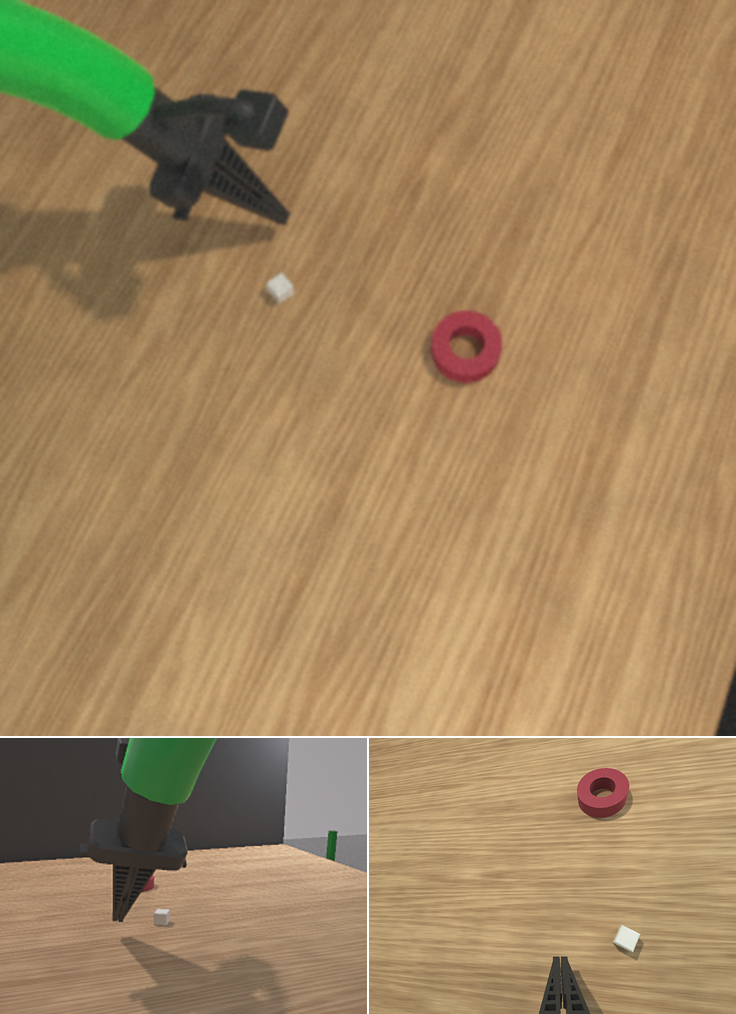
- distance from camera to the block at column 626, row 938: 17.5 cm
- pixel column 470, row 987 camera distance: 20.5 cm
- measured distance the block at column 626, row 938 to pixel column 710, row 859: 12.7 cm
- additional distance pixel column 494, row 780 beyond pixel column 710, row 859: 11.0 cm
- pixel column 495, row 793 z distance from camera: 30.1 cm
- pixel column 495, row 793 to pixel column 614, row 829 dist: 19.4 cm
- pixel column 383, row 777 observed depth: 38.0 cm
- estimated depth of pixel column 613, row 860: 22.3 cm
